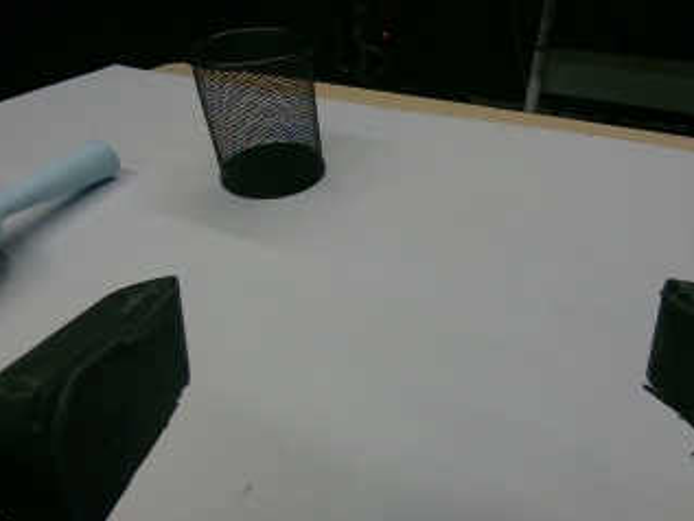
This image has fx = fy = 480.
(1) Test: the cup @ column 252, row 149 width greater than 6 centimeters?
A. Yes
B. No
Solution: A.
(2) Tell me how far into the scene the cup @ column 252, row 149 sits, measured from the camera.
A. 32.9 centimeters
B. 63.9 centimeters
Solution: A.
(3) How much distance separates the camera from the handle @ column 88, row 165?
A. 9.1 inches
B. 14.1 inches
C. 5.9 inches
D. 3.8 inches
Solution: B.
